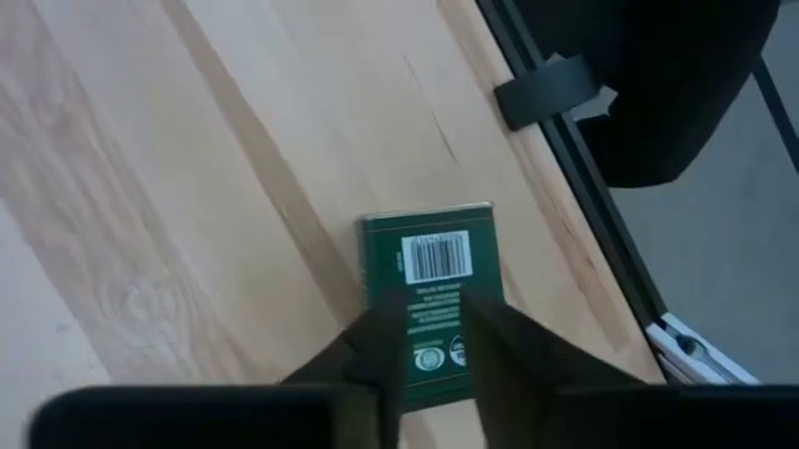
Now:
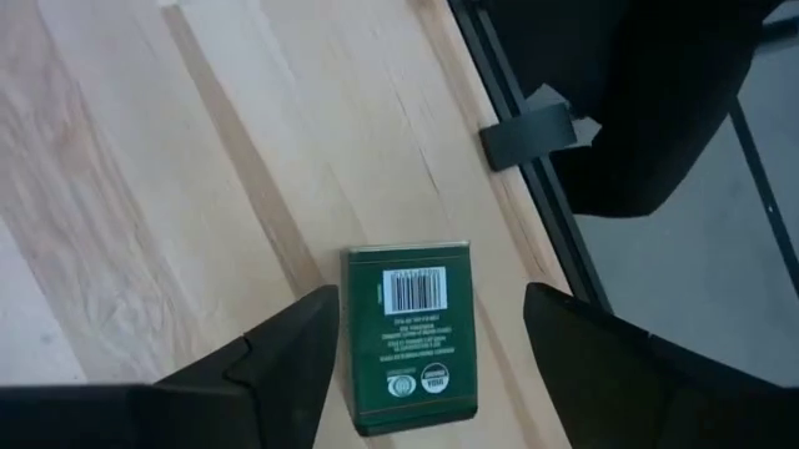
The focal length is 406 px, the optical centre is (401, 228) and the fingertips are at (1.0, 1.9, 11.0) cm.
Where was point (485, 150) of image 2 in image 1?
[500, 108]
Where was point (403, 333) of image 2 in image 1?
[428, 303]
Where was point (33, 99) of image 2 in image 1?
[27, 84]
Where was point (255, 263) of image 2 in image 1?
[267, 241]
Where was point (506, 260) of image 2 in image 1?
[532, 223]
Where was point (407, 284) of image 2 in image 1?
[428, 251]
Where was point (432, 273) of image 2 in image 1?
[454, 238]
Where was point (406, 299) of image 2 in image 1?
[428, 267]
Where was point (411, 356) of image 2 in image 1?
[437, 328]
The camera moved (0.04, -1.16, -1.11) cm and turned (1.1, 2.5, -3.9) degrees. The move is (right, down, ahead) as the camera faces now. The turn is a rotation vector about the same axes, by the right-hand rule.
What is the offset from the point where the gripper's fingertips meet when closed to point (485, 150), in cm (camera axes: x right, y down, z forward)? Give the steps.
Match in image 1: (500, 108)
Lens distortion: small
Corrected for the turn = (500, 108) rotated by (-1.1, -2.5, 3.9) degrees = (488, 124)
Disparity in y = 124 - 150 = -26 px
Pixels from centre = 124 - 228 = -104 px
Depth = (focal length · move down - pixels from centre · move ahead) / disparity = (406 · (-1.16) - (-104) · (-1.11)) / (-26) = (-470.96 - 115.44) / (-26) = -586.4 / (-26) = 22.6 cm
Right of the camera = (x - centre x) · depth / focal length = (485 - 401) · 22.6 / 406 = 4.7 cm
Down from the camera = (y - centre y) · depth / focal length = (150 - 228) · 22.6 / 406 = -4.3 cm
From the fingertips = (right, down, depth) - fingertips = (4.7, -4.3, 22.6) - (1.0, 1.9, 11.0) = (3.7, -6.2, 11.6) cm
Would the fingertips close on that exact spot? no
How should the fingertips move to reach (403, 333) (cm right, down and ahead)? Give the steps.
Match in image 1: (428, 303)
Lens distortion: small
Corrected for the turn = (428, 303) rotated by (-1.1, -2.5, 3.9) degrees = (405, 312)
Disparity in y = 312 - 333 = -21 px
Pixels from centre = 312 - 228 = 84 px
Depth = (focal length · move down - pixels from centre · move ahead) / disparity = (406 · (-1.16) - 84 · (-1.11)) / (-21) = (-470.96 - (-93.24)) / (-21) = -377.72 / (-21) = 18.0 cm
Right of the camera = (x - centre x) · depth / focal length = (403 - 401) · 18.0 / 406 = 0.1 cm
Down from the camera = (y - centre y) · depth / focal length = (333 - 228) · 18.0 / 406 = 4.7 cm
From the fingertips = (right, down, depth) - fingertips = (0.1, 4.7, 18.0) - (1.0, 1.9, 11.0) = (-0.9, 2.8, 7.0) cm
Would the fingertips close on that exact spot? no
